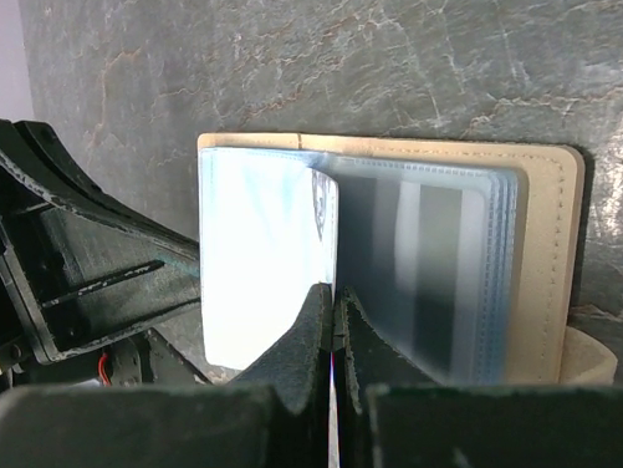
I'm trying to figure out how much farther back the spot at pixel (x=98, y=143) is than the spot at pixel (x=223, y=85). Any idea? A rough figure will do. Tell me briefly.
It's 6 inches deeper.
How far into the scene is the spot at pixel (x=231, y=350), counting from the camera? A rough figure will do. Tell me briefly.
The spot at pixel (x=231, y=350) sits about 8 inches away.
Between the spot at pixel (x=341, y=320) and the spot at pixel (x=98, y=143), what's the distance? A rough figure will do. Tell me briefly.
Approximately 13 inches.
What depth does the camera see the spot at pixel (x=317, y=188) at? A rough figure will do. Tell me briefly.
Close to 7 inches.
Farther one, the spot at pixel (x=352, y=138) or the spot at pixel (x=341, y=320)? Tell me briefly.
The spot at pixel (x=352, y=138), by depth.
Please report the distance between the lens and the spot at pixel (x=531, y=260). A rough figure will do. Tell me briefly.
4 inches from the camera.
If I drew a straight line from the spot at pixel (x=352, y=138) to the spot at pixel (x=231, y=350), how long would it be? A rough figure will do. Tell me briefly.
Somewhere around 4 inches.
